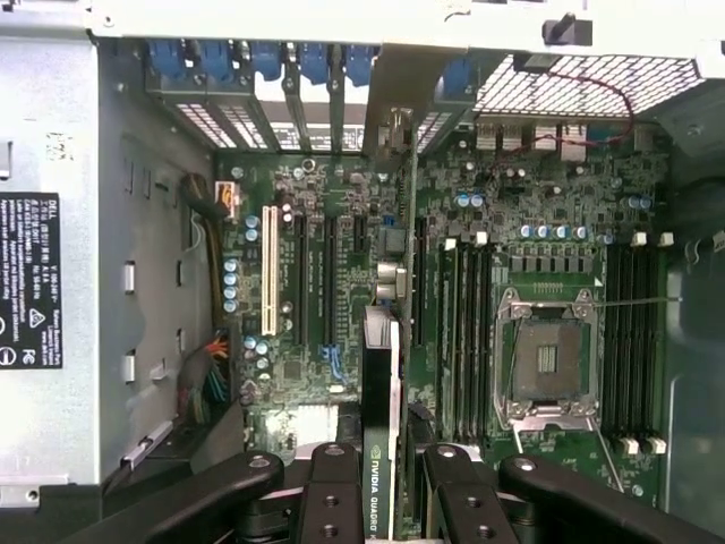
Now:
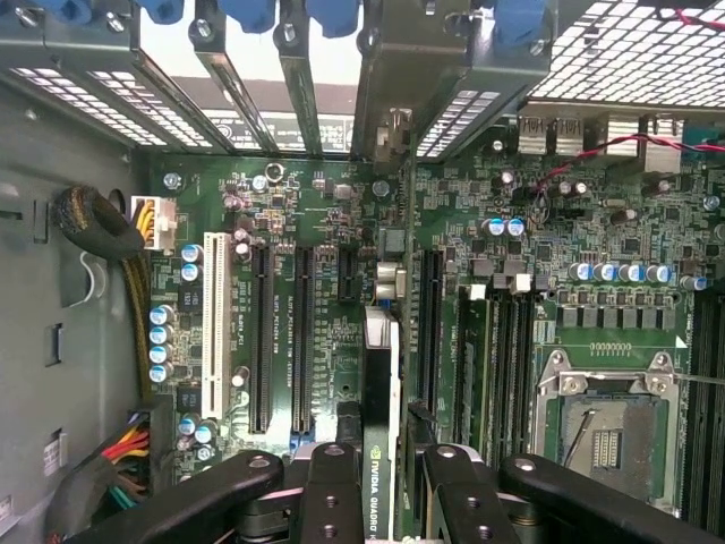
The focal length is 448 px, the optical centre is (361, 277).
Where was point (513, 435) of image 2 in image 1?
[479, 349]
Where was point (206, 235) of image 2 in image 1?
[264, 208]
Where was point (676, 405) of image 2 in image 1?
[596, 326]
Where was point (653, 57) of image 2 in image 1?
[546, 88]
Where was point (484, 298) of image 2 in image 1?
[454, 248]
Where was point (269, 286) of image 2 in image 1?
[306, 244]
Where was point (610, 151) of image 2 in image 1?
[536, 147]
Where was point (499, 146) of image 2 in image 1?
[463, 145]
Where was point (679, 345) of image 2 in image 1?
[597, 284]
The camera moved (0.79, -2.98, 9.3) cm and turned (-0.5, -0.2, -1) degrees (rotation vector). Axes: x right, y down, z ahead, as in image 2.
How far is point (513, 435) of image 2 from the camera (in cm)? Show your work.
In image 1: (479, 349)
Lens distortion: small
Without the rotation = (479, 349) rotated by (0.5, 0.2, 1) degrees = (479, 347)
Parallax in y = 347 - 435 = -88 px
Pixels from centre = 347 - 277 = 70 px
Depth = (focal length · move down - pixels from centre · move ahead) / parallax = (448 · (-2.98) - 70 · 9.3) / (-88) = (-1335.04 - 651) / (-88) = -1986.04 / (-88) = 22.6 cm
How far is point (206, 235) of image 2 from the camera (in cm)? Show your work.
In image 1: (264, 208)
Lens distortion: small
Without the rotation = (264, 208) rotated by (0.5, 0.2, 1) degrees = (267, 202)
Parallax in x = 267 - 206 = 61 px
Pixels from centre = 267 - 361 = -94 px
Depth = (focal length · move right - pixels from centre · move ahead) / parallax = (448 · 0.79 - (-94) · 9.3) / 61 = (353.92 - (-874.2)) / 61 = 1228.12 / 61 = 20.1 cm
